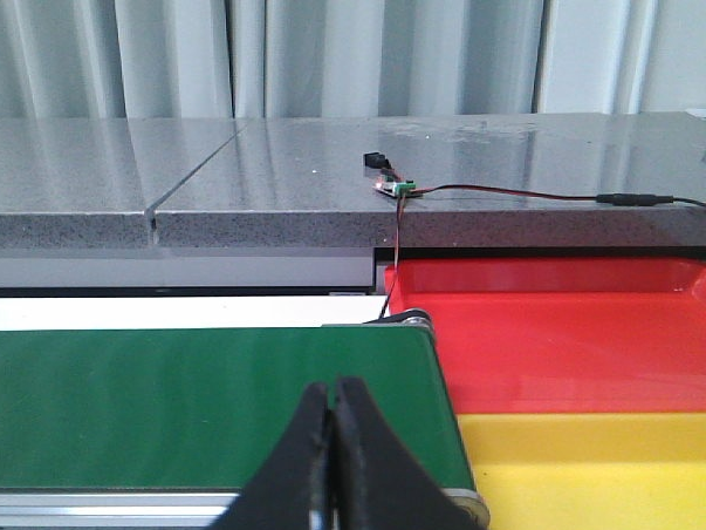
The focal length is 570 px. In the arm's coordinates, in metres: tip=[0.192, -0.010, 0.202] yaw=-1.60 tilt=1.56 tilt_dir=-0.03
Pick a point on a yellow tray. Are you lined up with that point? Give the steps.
Yellow tray: pixel (577, 487)
Going straight down, the gripper lands: below the picture
Gap right in the picture ≈ 0.144 m
Gap up in the picture ≈ 0.183 m
Picture right, in the arm's axes = (cos(yaw), sin(yaw)) = (cos(-1.60), sin(-1.60)) = (-0.029, -1.000)
Picture up, in the arm's axes = (-sin(yaw), cos(yaw)) = (1.000, -0.029)
Move = gap right * picture right + gap up * picture up = 0.144 * (-0.029, -1.000) + 0.183 * (1.000, -0.029) = (0.179, -0.149) m
New position = tip + move = (0.192, -0.010) + (0.179, -0.149) = (0.371, -0.159) m
Distance to move = sqrt(0.179^2 + (-0.149)^2) = 0.233 m
Lined up (within 0.02 m)? 0.233 >= 0.02, so no
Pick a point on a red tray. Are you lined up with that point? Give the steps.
Red tray: pixel (540, 334)
Going straight down, the gripper lands: below the picture
Gap right in the picture ≈ 0.183 m
Gap up in the picture ≈ 0.369 m
Picture right, in the arm's axes = (cos(yaw), sin(yaw)) = (cos(-1.60), sin(-1.60)) = (-0.029, -1.000)
Picture up, in the arm's axes = (-sin(yaw), cos(yaw)) = (1.000, -0.029)
Move = gap right * picture right + gap up * picture up = 0.183 * (-0.029, -1.000) + 0.369 * (1.000, -0.029) = (0.364, -0.194) m
New position = tip + move = (0.192, -0.010) + (0.364, -0.194) = (0.556, -0.204) m
Distance to move = sqrt(0.364^2 + (-0.194)^2) = 0.412 m
Lined up (within 0.02 m)? 0.412 >= 0.02, so no
